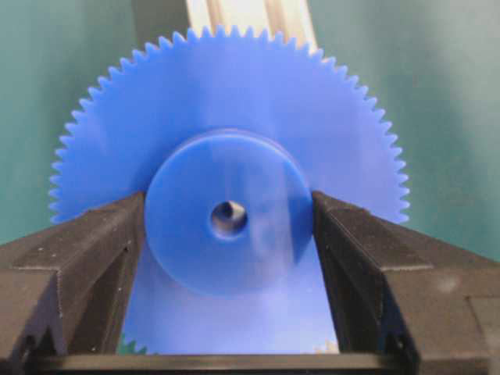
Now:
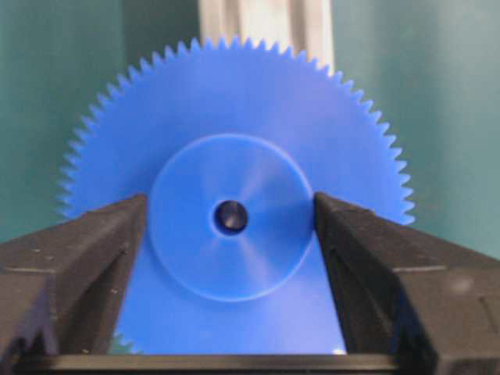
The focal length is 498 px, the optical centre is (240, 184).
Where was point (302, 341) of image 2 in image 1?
[257, 293]
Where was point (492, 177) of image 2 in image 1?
[472, 130]
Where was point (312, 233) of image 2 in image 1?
moved
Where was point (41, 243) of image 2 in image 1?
on the gripper
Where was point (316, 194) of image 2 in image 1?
moved
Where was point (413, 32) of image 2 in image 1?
[359, 22]
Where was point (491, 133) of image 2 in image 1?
[459, 89]
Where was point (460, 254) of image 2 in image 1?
on the gripper
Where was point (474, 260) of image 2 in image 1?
on the gripper
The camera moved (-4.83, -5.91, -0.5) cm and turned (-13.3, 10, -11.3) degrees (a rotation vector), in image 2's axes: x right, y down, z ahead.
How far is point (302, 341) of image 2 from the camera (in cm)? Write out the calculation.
Match in image 1: (257, 293)
Lens distortion: small
Without the rotation = (257, 293) rotated by (13.3, -10, 11.3) degrees = (160, 169)
Disparity in y = 169 - 341 = -172 px
Pixels from centre = 169 - 184 = -15 px
Depth = (focal length · move down - pixels from centre · move ahead) / disparity = (498 · (-5.91) - (-15) · (-0.5)) / (-172) = (-2943.18 - 7.5) / (-172) = -2950.68 / (-172) = 17.2 cm
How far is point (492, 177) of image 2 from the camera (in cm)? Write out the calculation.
Match in image 1: (472, 130)
Lens distortion: small
Without the rotation = (472, 130) rotated by (13.3, -10, 11.3) degrees = (398, 54)
Disparity in y = 54 - 177 = -123 px
Pixels from centre = 54 - 184 = -130 px
Depth = (focal length · move down - pixels from centre · move ahead) / disparity = (498 · (-5.91) - (-130) · (-0.5)) / (-123) = (-2943.18 - 65) / (-123) = -3008.18 / (-123) = 24.5 cm
